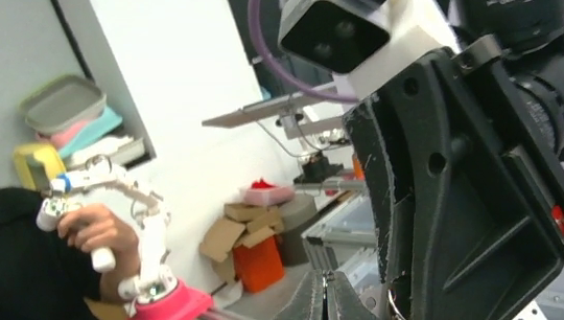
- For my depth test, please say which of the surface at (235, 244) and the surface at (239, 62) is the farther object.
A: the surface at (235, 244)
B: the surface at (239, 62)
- B: the surface at (239, 62)
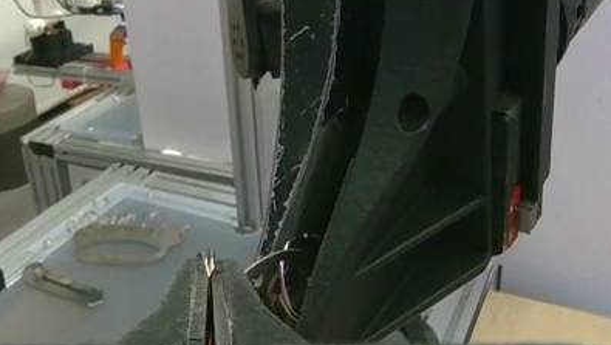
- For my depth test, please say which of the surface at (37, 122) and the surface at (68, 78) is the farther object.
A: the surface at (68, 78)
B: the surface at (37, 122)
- B: the surface at (37, 122)
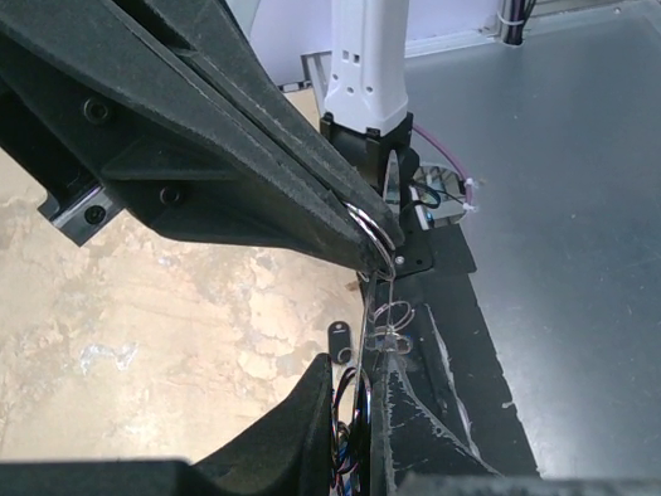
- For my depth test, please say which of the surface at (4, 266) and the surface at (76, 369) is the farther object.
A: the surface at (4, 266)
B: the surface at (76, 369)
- A: the surface at (4, 266)
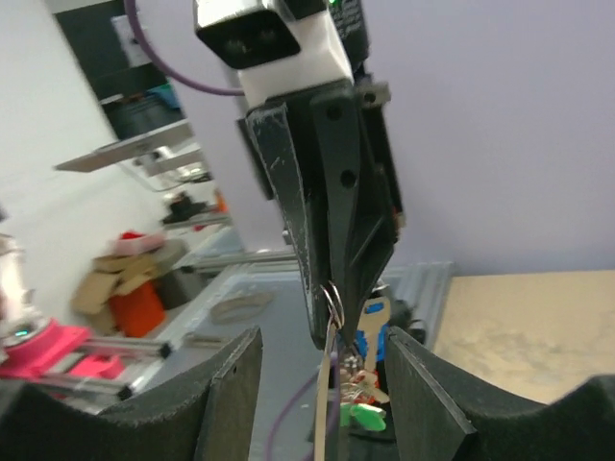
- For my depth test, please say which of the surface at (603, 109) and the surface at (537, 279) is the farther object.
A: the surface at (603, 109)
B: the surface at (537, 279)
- B: the surface at (537, 279)
